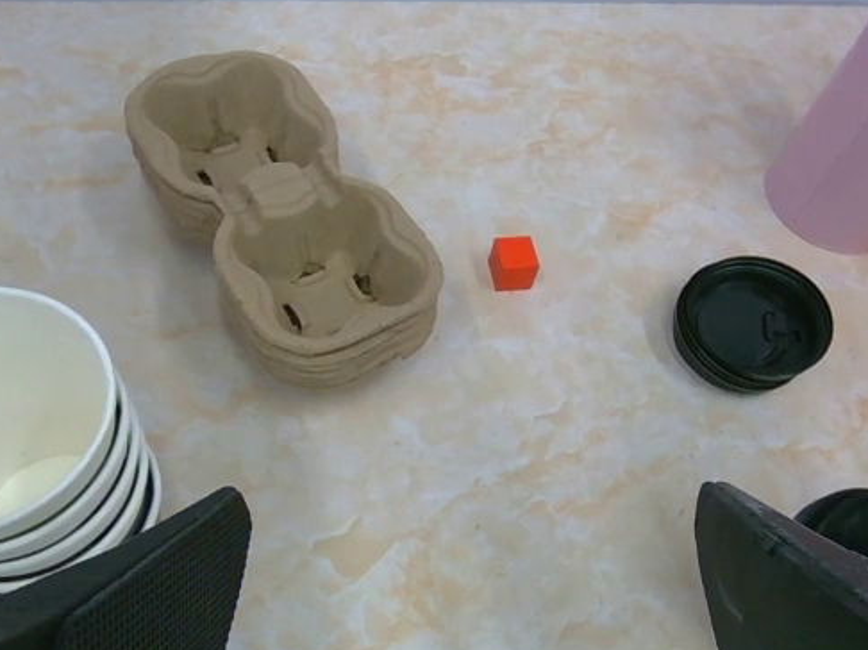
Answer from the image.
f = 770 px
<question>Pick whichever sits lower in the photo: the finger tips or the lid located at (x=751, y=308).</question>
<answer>The finger tips.</answer>
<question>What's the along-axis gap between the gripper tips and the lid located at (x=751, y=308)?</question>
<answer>0.293 meters.</answer>
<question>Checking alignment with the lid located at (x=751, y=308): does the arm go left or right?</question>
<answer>Right.</answer>
